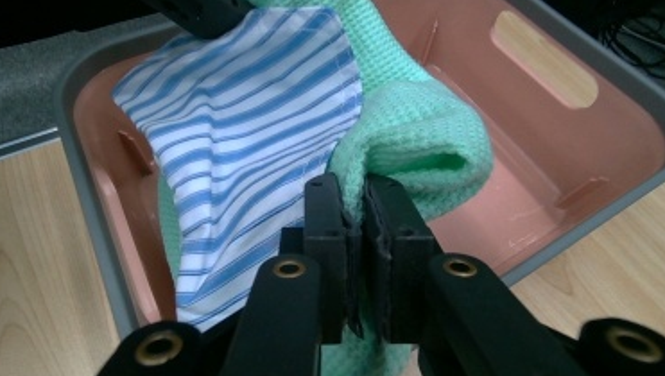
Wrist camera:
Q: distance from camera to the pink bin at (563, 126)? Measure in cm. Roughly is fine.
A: Approximately 25 centimetres
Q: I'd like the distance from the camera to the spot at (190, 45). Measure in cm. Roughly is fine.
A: Approximately 13 centimetres
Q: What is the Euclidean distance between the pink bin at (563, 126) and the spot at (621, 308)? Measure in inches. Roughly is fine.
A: Approximately 5 inches
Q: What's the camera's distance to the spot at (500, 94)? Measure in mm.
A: Approximately 283 millimetres
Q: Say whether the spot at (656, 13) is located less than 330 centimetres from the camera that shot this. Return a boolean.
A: True
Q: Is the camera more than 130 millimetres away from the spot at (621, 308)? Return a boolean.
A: True
